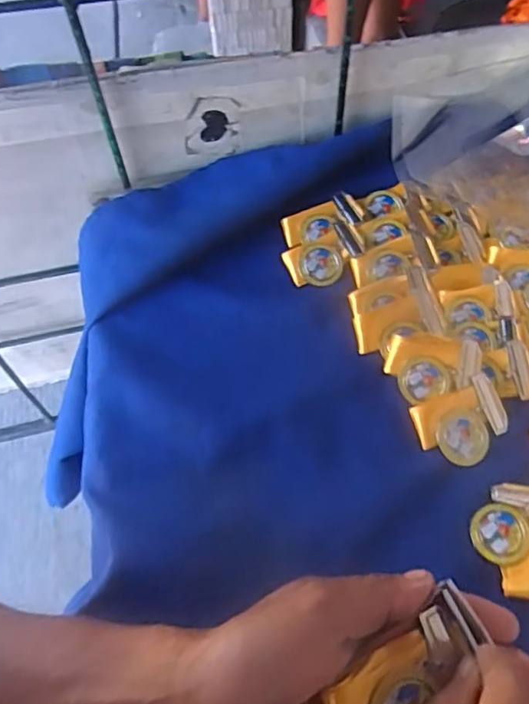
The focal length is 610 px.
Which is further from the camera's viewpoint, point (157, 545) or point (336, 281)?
point (336, 281)

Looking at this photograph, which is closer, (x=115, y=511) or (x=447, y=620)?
(x=447, y=620)

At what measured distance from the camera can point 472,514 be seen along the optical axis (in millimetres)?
428

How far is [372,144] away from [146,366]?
0.938 feet

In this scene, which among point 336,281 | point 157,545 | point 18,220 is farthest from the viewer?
point 18,220

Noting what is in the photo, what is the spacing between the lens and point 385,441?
0.452 m

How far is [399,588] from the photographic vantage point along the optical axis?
29.7 cm

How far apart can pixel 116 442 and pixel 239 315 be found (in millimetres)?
133

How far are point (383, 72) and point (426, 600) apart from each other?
44.4 centimetres

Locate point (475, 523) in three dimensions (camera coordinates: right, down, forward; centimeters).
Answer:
(14.4, 11.4, 42.4)

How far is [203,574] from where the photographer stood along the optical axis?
0.411 m

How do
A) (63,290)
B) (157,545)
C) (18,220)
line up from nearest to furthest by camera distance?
(157,545) < (18,220) < (63,290)

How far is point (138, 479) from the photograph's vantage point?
448 millimetres

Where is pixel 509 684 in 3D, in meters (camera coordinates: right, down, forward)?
(0.093, 0.123, 0.244)

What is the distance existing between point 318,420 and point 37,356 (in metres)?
0.537

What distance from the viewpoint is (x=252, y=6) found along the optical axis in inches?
56.67

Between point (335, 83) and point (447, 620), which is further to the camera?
point (335, 83)

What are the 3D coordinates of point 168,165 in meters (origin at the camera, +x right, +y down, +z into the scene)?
(-0.093, -0.182, 0.583)

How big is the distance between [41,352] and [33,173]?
0.344m

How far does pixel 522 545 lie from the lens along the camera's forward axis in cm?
41.0

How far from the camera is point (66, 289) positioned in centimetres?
72.8

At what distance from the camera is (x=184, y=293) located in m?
0.516

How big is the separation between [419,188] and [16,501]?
1.260 metres
